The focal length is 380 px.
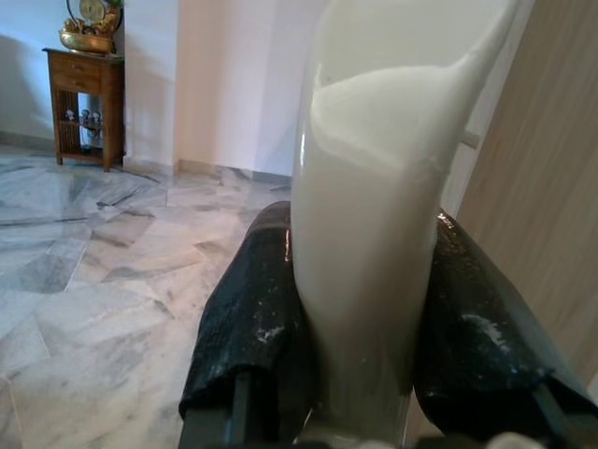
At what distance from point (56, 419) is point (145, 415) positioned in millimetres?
189

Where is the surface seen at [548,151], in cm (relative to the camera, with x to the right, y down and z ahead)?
(44.8, -12.3, 68.4)

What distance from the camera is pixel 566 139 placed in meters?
0.675

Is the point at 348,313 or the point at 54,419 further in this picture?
the point at 54,419

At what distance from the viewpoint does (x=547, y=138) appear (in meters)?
0.676

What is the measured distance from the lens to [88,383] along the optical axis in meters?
0.948

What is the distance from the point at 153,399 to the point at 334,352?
1.040 metres

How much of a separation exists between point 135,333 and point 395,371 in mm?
1227

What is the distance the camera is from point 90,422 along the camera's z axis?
2.822 ft

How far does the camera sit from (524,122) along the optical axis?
2.191ft

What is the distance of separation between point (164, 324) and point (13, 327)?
40.7cm

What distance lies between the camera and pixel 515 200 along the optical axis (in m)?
0.722

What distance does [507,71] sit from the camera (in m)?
0.650

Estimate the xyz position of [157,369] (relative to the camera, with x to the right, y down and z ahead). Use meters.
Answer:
(-0.387, 0.405, 1.023)

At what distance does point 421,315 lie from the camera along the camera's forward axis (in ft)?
0.199

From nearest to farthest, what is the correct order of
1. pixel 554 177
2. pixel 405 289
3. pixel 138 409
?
pixel 405 289
pixel 554 177
pixel 138 409

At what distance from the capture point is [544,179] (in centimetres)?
70.4

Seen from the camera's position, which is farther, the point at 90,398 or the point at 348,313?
the point at 90,398

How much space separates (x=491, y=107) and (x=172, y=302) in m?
1.102

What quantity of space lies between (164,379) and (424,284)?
3.587 ft

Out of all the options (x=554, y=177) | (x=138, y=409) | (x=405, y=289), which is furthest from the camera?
(x=138, y=409)

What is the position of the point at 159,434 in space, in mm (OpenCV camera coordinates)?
(-320, 489, 857)
